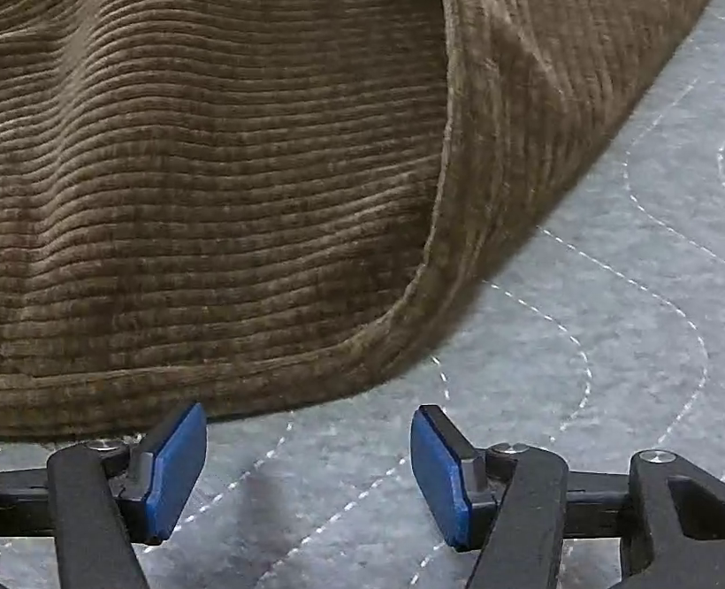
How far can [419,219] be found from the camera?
0.236 meters

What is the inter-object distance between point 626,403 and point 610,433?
13 millimetres

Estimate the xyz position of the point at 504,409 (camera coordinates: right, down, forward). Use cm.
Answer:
(5.0, 4.0, 22.9)

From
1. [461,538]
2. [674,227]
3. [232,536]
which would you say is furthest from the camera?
[674,227]

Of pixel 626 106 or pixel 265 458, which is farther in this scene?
pixel 626 106

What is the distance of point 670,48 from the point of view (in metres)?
0.294

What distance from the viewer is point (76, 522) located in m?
0.073

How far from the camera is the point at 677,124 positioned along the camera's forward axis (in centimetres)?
28.2

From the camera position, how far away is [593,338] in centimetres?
24.0

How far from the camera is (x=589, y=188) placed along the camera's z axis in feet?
0.870

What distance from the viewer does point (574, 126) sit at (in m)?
0.257

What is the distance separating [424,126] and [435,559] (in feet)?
0.523

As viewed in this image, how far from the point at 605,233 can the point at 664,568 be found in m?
0.210

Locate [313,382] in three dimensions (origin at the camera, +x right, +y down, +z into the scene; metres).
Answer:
(-0.016, 0.030, 0.224)

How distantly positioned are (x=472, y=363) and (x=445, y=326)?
0.017 m

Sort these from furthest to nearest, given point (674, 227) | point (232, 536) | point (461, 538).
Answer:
1. point (674, 227)
2. point (232, 536)
3. point (461, 538)

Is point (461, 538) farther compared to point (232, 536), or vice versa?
point (232, 536)

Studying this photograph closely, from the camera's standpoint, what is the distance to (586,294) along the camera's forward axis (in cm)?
24.7

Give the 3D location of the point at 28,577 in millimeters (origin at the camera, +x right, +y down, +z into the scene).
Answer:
(-96, 85, 166)

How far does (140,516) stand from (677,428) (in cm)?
20.5

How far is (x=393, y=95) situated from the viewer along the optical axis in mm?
261

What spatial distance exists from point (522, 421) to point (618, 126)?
5.50 inches
